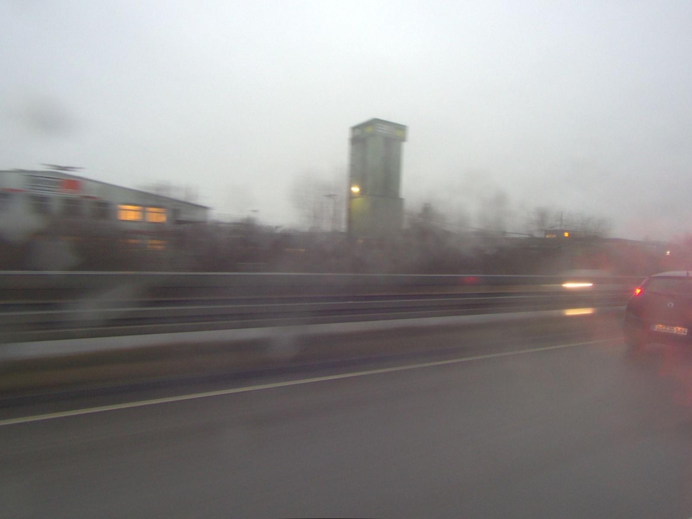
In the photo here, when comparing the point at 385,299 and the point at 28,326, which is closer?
the point at 28,326

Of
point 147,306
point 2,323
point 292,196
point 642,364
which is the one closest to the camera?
point 2,323

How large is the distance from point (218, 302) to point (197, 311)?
13.4 inches

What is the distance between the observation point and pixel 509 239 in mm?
32340

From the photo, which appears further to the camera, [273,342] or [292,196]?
[292,196]

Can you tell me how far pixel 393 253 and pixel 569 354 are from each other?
20565 mm

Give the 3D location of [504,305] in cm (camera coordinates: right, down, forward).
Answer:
(321, 90, 877)

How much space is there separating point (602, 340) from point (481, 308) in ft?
7.23

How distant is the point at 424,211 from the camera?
3001cm

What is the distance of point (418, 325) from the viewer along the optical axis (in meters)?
8.50

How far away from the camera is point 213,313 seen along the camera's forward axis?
18.5ft

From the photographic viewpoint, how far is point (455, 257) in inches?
1172

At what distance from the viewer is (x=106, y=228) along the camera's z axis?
19.8 metres

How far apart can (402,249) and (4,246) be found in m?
21.0

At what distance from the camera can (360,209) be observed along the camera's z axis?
2704 centimetres

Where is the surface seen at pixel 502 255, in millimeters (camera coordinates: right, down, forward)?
(11795, -269, 32641)

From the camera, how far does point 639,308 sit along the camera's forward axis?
20.9ft

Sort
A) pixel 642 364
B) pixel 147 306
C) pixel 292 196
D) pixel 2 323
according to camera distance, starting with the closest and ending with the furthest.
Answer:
pixel 2 323 < pixel 147 306 < pixel 642 364 < pixel 292 196

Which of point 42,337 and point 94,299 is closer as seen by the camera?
point 42,337

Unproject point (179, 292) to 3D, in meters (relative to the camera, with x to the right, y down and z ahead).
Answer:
(-2.26, 0.43, 5.70)

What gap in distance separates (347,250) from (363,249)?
1010 mm

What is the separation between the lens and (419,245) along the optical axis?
27918 millimetres

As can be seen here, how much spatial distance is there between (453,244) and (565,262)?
12305 mm
